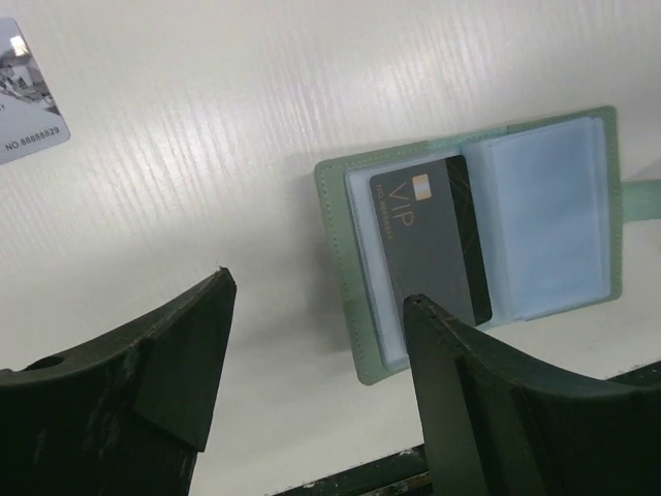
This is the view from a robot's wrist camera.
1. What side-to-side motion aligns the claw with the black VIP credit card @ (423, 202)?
49 mm right
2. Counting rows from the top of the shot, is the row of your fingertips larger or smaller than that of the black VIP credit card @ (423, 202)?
larger
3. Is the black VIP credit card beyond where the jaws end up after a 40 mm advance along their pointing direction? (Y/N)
Y
